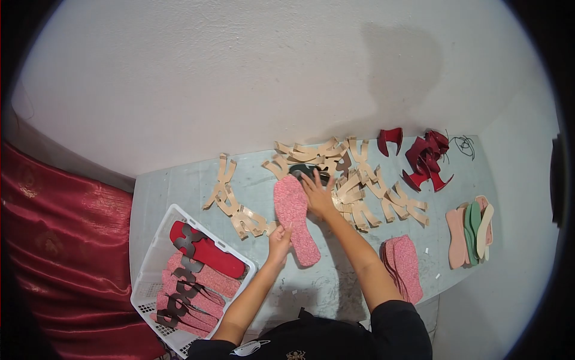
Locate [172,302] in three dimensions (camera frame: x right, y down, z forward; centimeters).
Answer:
(-37.4, 41.3, 44.2)

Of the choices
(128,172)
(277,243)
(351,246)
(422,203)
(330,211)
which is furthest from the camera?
(128,172)

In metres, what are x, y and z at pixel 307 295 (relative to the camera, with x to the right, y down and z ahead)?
(0.083, 0.377, 0.524)

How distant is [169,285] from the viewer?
1.503 ft

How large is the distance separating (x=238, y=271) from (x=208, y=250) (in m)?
0.108

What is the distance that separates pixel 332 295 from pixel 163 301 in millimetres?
583

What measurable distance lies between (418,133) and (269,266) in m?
0.780

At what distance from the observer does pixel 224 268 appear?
0.453 metres

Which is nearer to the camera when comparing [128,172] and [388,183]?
[388,183]

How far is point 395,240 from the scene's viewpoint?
0.476 m

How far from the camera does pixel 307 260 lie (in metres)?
0.459

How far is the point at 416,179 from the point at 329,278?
19.77 inches

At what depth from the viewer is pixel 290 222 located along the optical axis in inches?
18.69

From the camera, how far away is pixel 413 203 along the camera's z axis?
0.566 metres

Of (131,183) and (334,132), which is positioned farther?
(131,183)

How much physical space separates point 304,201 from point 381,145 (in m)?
0.402

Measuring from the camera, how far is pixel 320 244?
1.925 ft

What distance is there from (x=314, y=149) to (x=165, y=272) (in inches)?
28.53

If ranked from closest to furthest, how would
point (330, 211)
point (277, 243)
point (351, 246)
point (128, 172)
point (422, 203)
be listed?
point (351, 246) → point (277, 243) → point (330, 211) → point (422, 203) → point (128, 172)

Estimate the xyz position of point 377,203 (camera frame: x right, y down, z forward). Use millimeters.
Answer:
(340, 80, 595)

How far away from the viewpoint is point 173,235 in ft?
1.527

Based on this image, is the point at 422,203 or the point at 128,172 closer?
the point at 422,203

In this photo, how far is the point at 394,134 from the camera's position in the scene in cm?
62.0
